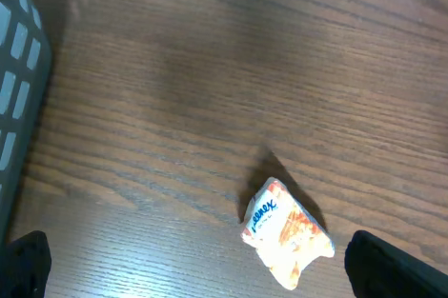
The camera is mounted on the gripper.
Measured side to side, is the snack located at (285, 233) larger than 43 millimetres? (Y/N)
Y
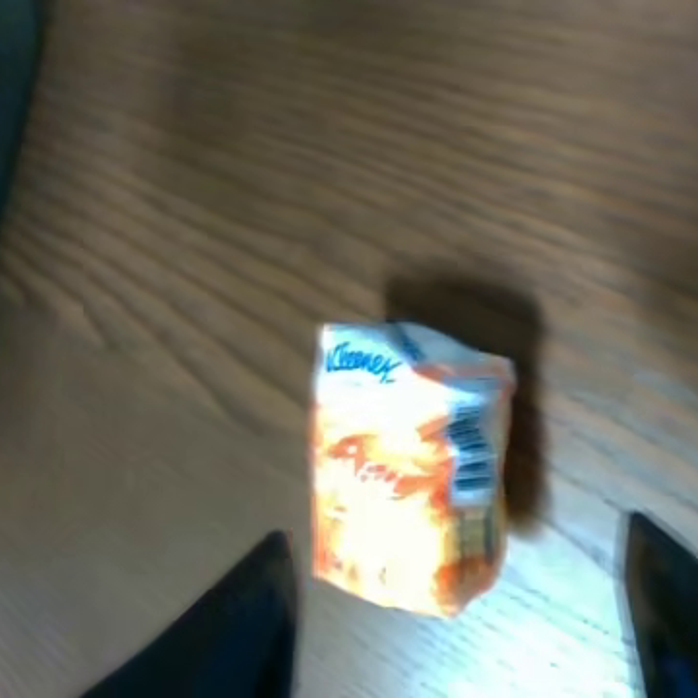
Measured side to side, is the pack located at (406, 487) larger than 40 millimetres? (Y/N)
Y
